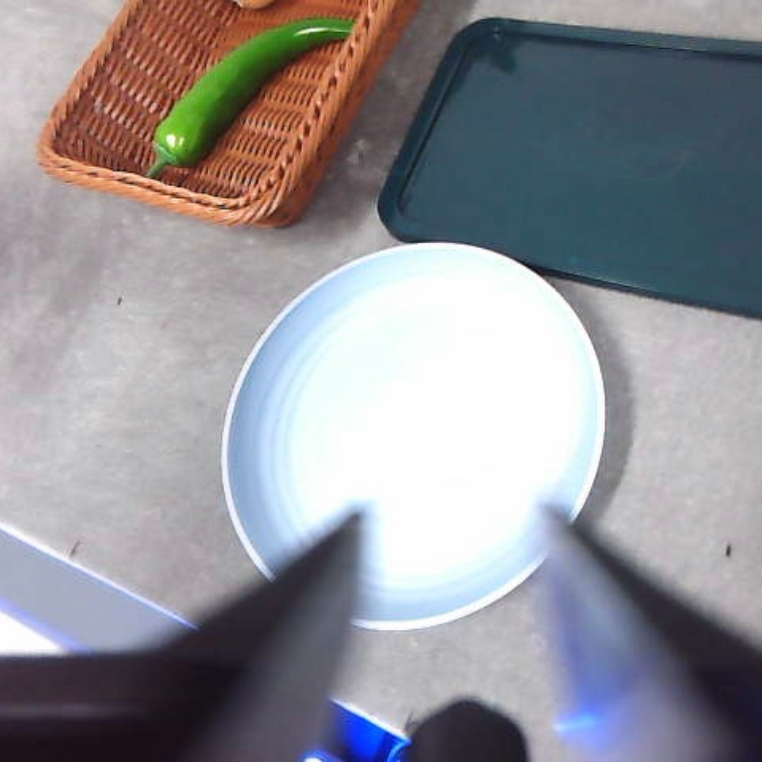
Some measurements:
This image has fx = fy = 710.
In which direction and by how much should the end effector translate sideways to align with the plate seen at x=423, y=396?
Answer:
left by 0.7 in
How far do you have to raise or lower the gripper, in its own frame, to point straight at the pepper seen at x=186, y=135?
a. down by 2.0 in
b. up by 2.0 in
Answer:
b
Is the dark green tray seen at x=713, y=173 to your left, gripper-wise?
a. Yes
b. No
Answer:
b
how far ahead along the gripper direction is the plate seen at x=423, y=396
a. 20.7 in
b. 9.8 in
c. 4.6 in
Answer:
b
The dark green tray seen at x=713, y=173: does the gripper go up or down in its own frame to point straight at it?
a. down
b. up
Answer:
b
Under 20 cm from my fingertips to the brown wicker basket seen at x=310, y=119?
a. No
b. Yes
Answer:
a
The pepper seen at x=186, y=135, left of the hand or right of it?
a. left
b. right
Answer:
a
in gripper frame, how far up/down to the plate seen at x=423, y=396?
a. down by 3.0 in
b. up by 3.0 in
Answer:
a
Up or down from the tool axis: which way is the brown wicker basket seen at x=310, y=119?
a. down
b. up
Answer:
b
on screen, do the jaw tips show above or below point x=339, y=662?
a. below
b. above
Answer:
b
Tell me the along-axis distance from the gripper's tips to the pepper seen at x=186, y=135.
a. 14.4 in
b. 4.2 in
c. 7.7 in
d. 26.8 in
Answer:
a
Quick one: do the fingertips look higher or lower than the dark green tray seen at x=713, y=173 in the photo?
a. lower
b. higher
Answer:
a
